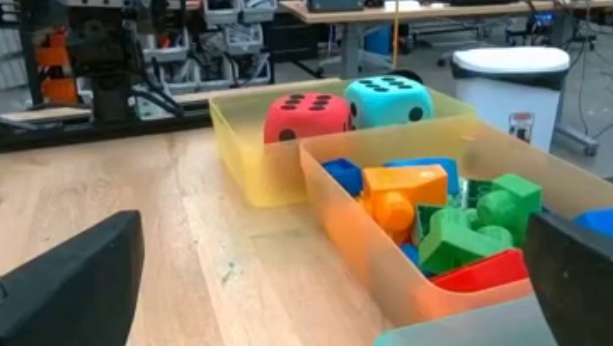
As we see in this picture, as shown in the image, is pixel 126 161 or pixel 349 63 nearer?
pixel 126 161

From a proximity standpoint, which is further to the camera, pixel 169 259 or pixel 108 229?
pixel 169 259

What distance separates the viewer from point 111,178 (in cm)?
59.7

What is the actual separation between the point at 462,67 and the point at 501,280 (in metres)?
1.91

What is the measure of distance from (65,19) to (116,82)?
0.759 feet

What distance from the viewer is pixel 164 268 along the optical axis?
434 millimetres

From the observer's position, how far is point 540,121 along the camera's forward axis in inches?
85.12

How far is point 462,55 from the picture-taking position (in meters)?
2.17

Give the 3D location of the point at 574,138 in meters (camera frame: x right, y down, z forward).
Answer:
(1.350, -0.175, 2.820)

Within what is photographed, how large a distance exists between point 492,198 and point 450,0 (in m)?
2.26

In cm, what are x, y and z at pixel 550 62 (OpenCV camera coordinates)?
(92.2, -42.0, 209.5)

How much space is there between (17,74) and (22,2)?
2.44m

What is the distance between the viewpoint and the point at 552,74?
2077 millimetres

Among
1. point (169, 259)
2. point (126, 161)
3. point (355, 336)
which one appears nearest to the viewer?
point (355, 336)

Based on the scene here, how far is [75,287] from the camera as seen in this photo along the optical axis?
0.08m

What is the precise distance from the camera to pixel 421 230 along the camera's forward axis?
398 mm

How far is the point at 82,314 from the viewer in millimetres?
80

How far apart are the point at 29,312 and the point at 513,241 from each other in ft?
1.22

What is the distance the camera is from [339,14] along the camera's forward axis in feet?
7.47

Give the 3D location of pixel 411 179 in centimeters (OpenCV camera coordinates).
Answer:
(7.8, 0.5, 42.1)

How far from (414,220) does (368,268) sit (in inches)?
2.06

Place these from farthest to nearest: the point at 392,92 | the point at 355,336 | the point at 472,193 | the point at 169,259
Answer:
the point at 392,92, the point at 472,193, the point at 169,259, the point at 355,336

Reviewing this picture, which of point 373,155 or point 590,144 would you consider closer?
point 373,155
